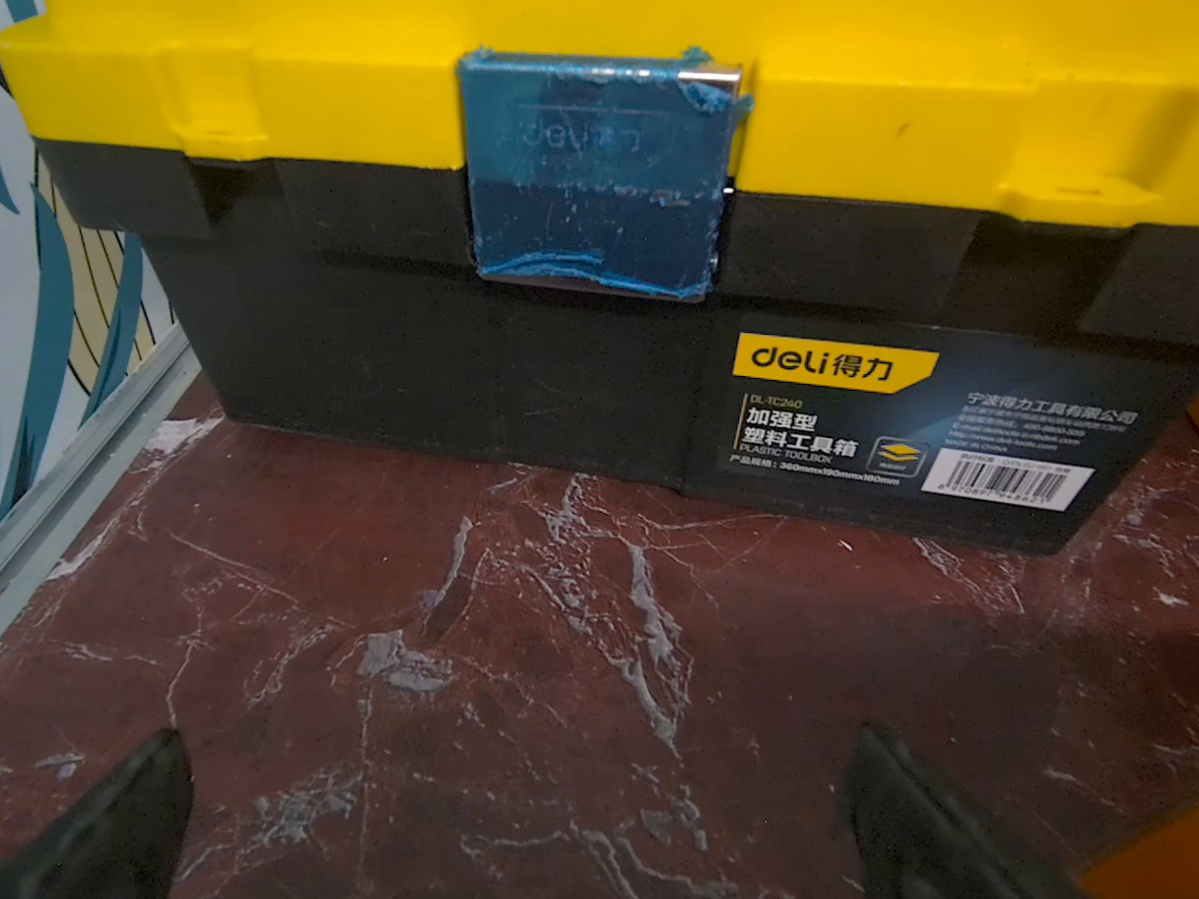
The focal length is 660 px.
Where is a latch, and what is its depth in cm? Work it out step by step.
Pixel: (595, 178)
Opposite edges: (468, 177), (730, 176)
Span in the image = sqrt((730 - 468)^2 + (177 - 176)^2) = 262 px
Actual span ≈ 6.4 cm
Distance = focal length * actual span / span in the image = 660 * 6.4 / 262 = 16.1 cm
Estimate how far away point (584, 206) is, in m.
0.168
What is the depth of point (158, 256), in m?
0.231
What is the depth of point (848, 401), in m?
0.202
